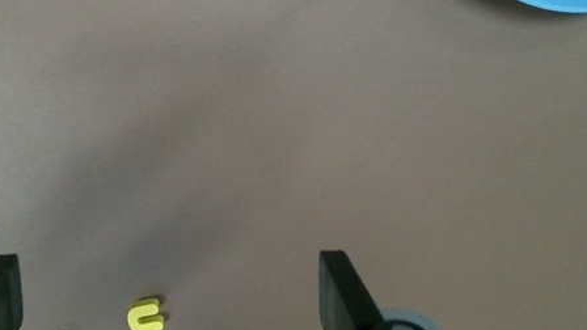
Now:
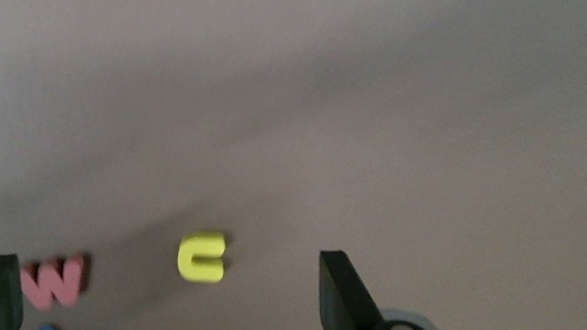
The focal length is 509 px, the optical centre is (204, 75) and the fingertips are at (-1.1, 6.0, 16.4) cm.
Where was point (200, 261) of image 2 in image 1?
[144, 320]
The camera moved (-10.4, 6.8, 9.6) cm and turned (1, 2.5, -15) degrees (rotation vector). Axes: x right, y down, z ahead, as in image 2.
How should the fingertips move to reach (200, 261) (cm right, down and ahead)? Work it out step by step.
Match in image 1: (144, 320)
Lens distortion: small
With the camera's turn undone = (144, 320) rotated by (-1, -2.5, 15) degrees = (57, 306)
Parallax in x = 57 − 200 = -143 px
Pixels from centre = 57 − 204 = -147 px
Depth = (focal length × move right − pixels from centre × move ahead) ÷ parallax = (509 × (-10.4) − (-147) × 9.6) ÷ (-143) = (-5293.6 − (-1411.2)) ÷ (-143) = -3882.4 ÷ (-143) = 27.1 cm
Right of the camera = (x − centre x) × depth ÷ focal length = (200 − 204) × 27.1 ÷ 509 = -0.2 cm
Down from the camera = (y − centre y) × depth ÷ focal length = (261 − 75) × 27.1 ÷ 509 = 9.9 cm
Offset = (right, down, depth) − fingertips = (-0.2, 9.9, 27.1) − (-1.1, 6.0, 16.4) = (0.9, 3.9, 10.7) cm
Is that point where the fingertips would close? no
